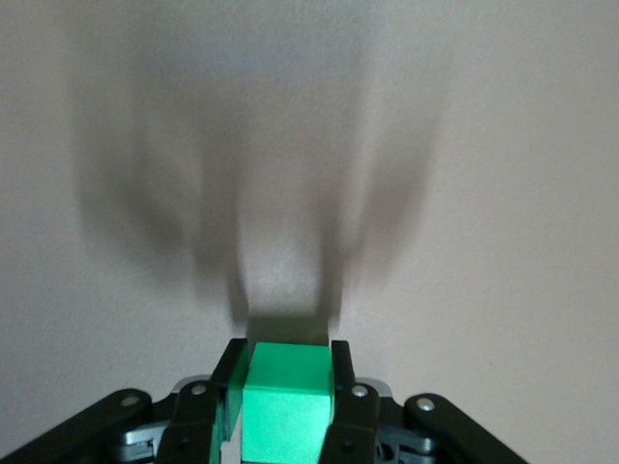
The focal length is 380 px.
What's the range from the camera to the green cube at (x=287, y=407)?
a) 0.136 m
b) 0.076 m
a
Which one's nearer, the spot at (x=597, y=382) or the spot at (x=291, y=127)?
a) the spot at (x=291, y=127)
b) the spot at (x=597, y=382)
a
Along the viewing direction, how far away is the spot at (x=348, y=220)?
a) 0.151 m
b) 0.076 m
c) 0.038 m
a
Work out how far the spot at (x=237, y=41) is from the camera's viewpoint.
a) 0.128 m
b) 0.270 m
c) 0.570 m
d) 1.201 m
a
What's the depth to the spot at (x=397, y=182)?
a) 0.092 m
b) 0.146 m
b
